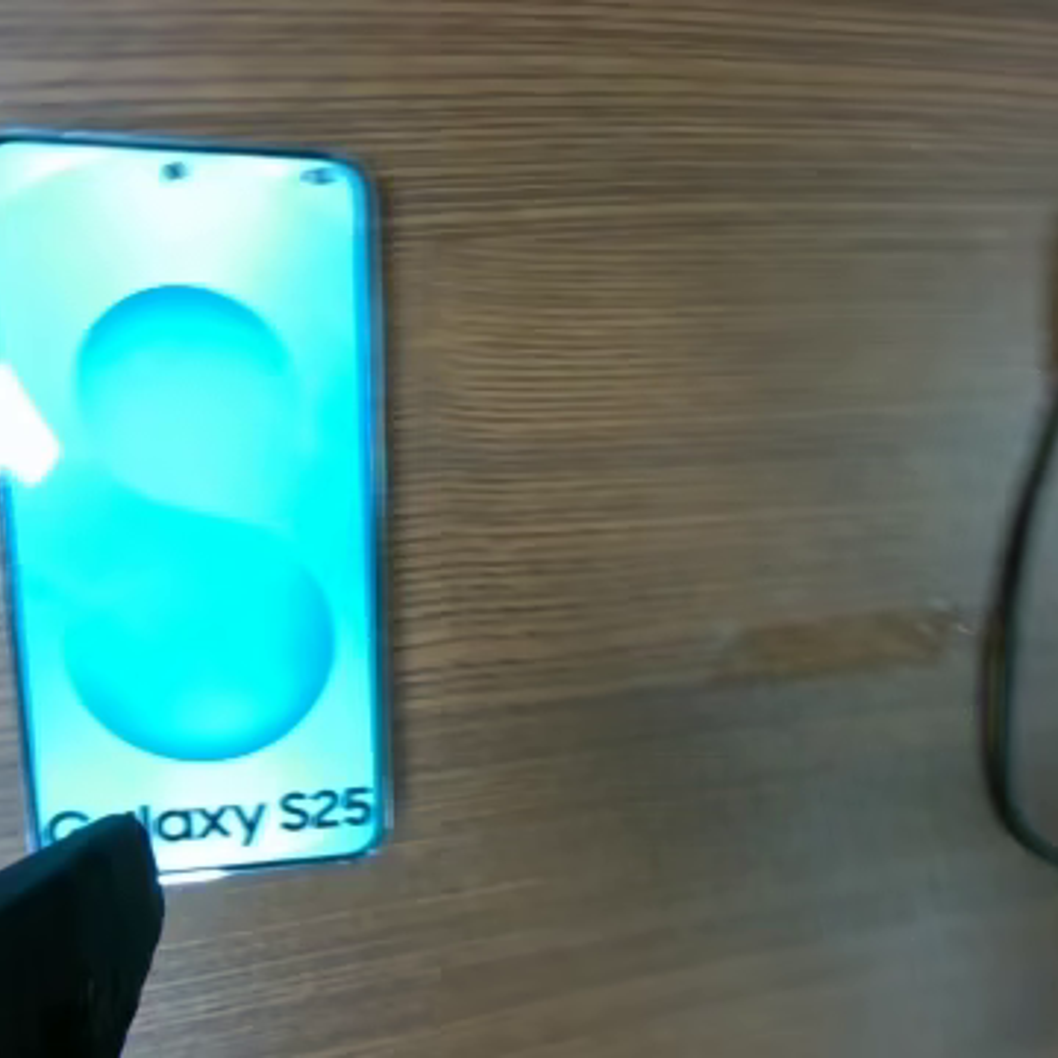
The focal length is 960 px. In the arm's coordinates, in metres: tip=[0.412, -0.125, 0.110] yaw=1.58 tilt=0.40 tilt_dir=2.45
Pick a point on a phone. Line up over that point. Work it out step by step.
Phone: at (168, 260)
Spot straight below the gripper: (483, 599)
Gap right in the image ≈ -0.058 m
Gap up in the image ≈ 0.071 m
Image right, in the arm's axes = (cos(yaw), sin(yaw)) = (cos(1.58), sin(1.58)) = (-0.009, 1.000)
Image up, in the arm's axes = (-sin(yaw), cos(yaw)) = (-1.000, -0.009)
Move = gap right × image right + gap up × image up = -0.058 × (-0.009, 1.000) + 0.071 × (-1.000, -0.009) = (-0.070, -0.059) m
Goal = tip + move = (0.412, -0.125) + (-0.070, -0.059) = (0.342, -0.184) m
Length of the move = √((-0.070)² + (-0.059)²) = 0.092 m
Lined up to begin with (within 0.02 m)? 0.092 ≥ 0.02, so no
